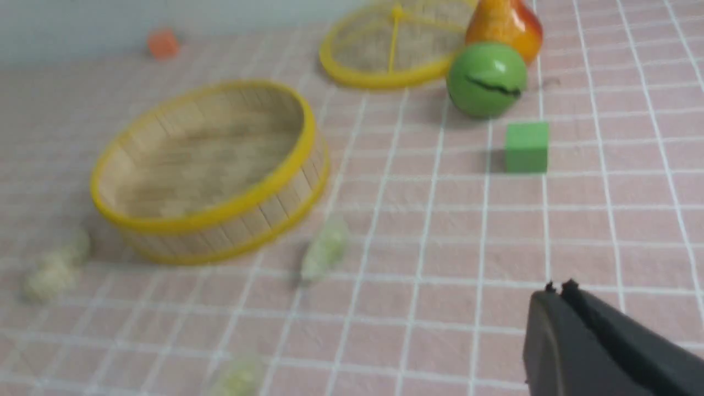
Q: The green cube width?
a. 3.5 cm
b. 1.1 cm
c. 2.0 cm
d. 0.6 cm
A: a
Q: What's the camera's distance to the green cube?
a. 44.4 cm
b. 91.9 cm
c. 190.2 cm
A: a
